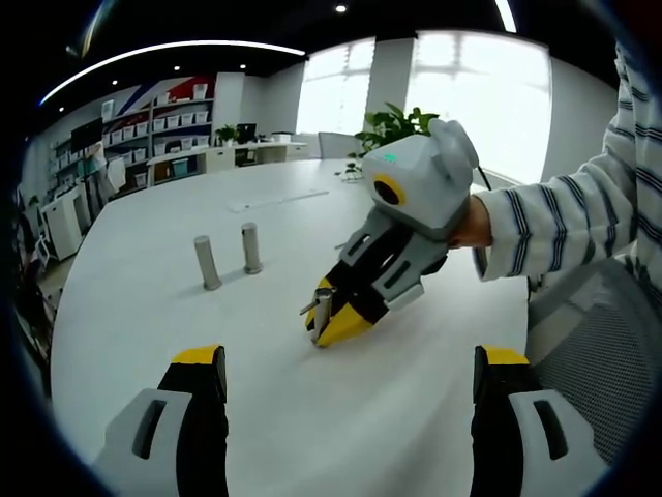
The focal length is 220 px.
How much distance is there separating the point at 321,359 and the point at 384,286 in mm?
88

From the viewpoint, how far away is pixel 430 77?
1.857 metres

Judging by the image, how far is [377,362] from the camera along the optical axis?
183mm

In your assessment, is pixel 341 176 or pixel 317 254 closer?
pixel 317 254

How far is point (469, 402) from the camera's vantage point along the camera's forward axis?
5.65 inches

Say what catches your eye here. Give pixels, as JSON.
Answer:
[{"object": "table", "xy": [155, 342]}]

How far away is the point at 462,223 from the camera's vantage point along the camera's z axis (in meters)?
0.164

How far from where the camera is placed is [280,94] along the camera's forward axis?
3.724 metres

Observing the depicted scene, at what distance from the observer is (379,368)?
178 millimetres

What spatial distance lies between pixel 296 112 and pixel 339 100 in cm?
117.1

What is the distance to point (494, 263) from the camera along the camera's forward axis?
7.04 inches

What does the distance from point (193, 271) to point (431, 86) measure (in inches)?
113.70

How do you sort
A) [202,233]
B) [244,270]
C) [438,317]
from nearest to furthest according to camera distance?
[438,317] → [244,270] → [202,233]

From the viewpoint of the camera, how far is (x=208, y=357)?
7.9 centimetres

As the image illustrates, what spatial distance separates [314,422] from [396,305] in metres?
0.112

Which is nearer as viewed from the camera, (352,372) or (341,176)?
(352,372)

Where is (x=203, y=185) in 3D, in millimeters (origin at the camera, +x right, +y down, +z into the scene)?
(-501, -237, 623)

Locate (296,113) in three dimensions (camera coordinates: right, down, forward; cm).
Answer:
(-98.4, -276.0, 361.1)
